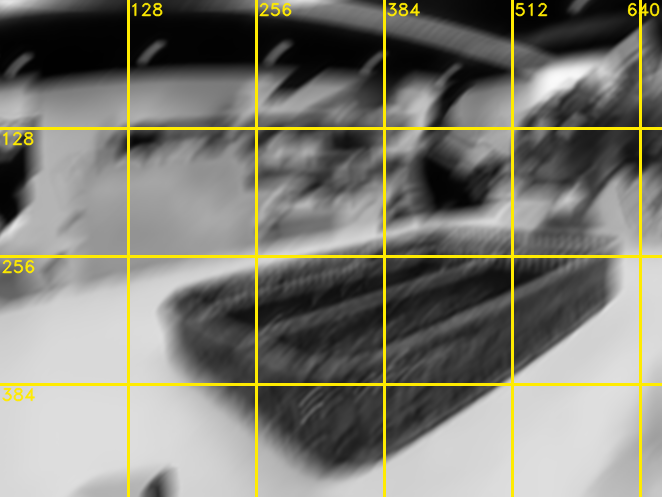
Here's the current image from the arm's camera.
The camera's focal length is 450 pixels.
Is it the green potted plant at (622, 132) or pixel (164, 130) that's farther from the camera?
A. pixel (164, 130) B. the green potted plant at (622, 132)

A.

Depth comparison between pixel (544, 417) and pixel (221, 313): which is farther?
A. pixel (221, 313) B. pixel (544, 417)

A.

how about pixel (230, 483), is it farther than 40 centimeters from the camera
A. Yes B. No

B.

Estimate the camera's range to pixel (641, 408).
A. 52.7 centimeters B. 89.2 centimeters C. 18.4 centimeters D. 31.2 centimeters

C.

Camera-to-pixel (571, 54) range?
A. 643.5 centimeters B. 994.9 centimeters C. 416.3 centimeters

C.

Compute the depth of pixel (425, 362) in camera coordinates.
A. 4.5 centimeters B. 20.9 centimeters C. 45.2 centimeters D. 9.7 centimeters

B.

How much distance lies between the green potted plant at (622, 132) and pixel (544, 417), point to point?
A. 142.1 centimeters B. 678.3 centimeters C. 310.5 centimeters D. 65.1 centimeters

D.

